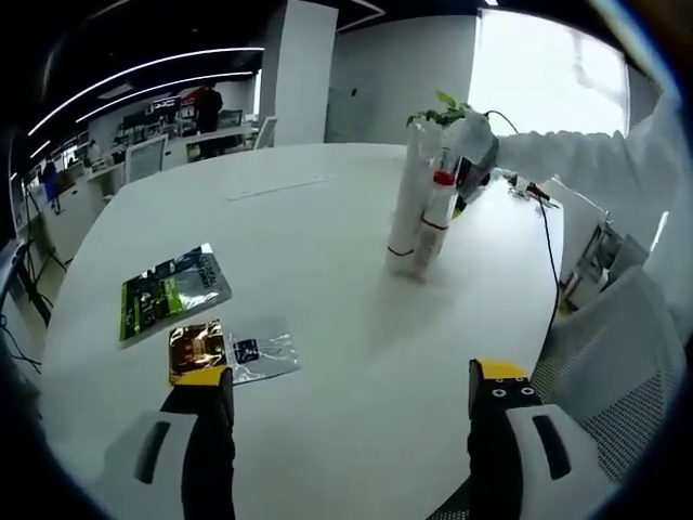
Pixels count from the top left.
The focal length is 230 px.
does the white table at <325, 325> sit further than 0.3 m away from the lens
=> nope
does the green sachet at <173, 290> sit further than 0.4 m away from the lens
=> nope
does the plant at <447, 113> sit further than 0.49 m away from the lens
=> yep
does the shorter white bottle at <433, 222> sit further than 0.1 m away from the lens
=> yep
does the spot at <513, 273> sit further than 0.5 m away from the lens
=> nope
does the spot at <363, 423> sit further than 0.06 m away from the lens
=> yep
